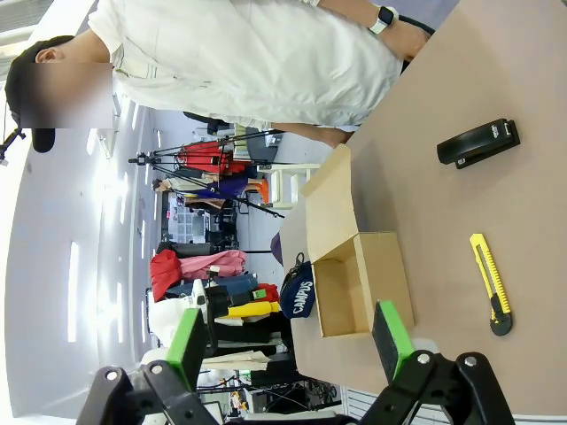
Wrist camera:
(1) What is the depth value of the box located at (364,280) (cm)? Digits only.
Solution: 53.4
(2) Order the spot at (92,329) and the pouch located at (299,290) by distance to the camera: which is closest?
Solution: pouch located at (299,290)
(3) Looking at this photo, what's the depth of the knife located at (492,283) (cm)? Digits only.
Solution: 36.3
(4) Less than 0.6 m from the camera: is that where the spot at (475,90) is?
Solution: yes
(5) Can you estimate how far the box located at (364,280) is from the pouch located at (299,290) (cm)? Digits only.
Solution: 43.7
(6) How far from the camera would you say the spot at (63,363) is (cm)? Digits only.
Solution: 240.4
